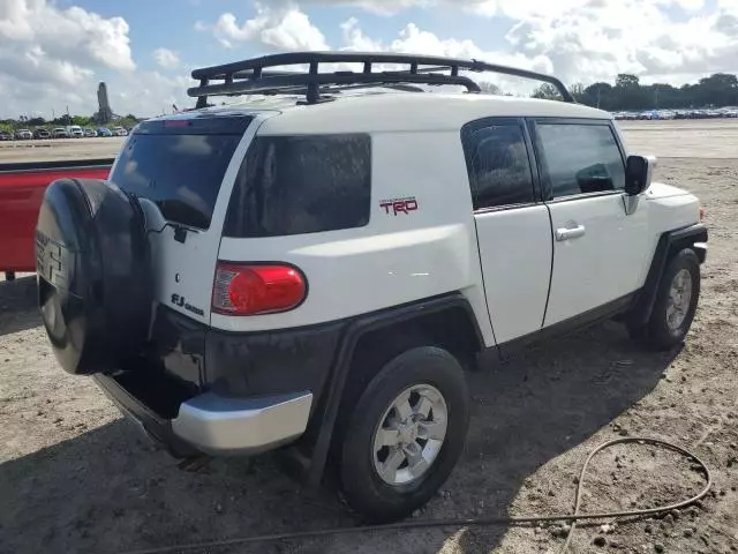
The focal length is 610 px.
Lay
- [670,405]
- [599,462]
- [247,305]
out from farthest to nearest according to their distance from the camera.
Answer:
1. [670,405]
2. [599,462]
3. [247,305]

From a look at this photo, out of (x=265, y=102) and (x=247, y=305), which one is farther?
(x=265, y=102)

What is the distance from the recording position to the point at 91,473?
3.40m

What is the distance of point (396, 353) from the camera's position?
2859mm

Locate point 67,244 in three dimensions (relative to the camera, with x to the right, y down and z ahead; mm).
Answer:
(-1285, -140, 2604)

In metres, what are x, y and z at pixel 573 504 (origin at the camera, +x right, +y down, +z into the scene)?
(1.04, 1.16, 3.10)

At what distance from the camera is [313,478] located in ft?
8.60

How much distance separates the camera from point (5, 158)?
29203 mm

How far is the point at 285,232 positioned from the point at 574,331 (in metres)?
2.34

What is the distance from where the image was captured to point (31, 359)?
5.02 meters

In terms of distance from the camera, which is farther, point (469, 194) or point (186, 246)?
point (469, 194)

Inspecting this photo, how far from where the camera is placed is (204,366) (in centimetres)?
244

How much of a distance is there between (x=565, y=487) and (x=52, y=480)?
109 inches

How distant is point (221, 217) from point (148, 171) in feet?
2.81

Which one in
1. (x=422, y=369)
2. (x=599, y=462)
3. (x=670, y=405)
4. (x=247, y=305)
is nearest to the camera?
(x=247, y=305)

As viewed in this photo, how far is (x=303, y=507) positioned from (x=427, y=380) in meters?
0.94

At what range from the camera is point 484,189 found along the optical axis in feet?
10.4

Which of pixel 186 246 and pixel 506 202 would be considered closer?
pixel 186 246

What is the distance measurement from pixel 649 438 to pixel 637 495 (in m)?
0.64

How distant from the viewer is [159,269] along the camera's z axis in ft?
8.95

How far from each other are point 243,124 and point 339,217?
55 centimetres

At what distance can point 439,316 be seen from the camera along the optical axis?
3045 millimetres

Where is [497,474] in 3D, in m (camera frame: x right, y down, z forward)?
(0.71, 1.09, 3.36)
